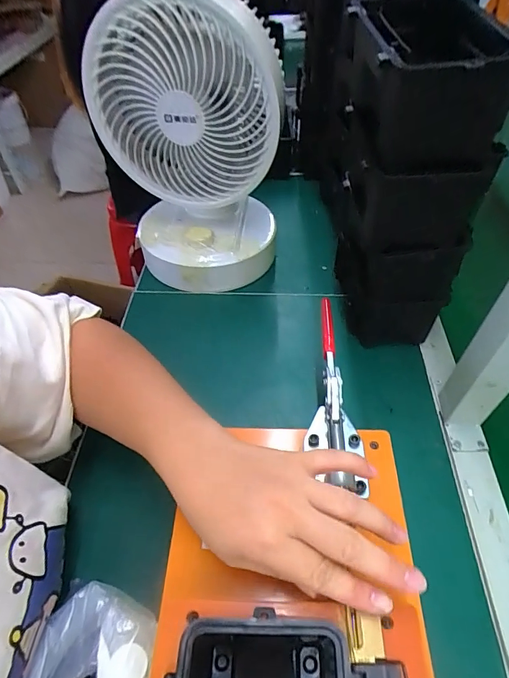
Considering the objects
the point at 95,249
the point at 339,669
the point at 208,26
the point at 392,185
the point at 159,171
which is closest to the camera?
the point at 339,669

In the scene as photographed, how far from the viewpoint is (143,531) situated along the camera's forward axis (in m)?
0.363

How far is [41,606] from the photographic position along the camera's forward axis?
260mm

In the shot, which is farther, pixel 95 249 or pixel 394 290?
pixel 95 249

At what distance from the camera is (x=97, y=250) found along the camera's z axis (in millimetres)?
1925

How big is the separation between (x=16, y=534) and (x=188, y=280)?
1.251ft

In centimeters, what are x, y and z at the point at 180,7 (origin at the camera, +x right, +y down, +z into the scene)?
(-6.4, -29.6, 37.7)

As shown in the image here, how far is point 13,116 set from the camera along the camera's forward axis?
206.9cm

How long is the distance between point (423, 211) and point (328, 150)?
1.009 ft

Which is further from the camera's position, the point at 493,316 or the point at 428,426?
the point at 428,426

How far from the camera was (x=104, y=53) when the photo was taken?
0.426 metres

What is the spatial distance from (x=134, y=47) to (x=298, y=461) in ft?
1.430

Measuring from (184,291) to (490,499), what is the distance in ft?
1.491

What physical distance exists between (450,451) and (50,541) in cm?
37.5

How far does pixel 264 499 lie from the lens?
228mm

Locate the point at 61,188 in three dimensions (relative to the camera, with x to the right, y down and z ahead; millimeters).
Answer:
(-880, -681, 1896)

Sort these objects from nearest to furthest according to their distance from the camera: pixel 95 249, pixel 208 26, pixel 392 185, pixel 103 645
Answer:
1. pixel 103 645
2. pixel 392 185
3. pixel 208 26
4. pixel 95 249

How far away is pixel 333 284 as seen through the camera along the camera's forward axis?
599 millimetres

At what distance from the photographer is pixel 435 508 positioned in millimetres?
397

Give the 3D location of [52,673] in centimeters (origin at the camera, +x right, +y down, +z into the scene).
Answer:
(-13.6, 22.7, 25.8)

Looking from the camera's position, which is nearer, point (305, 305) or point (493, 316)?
point (493, 316)

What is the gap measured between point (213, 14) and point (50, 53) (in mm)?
2098

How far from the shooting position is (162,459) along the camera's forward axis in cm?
27.6
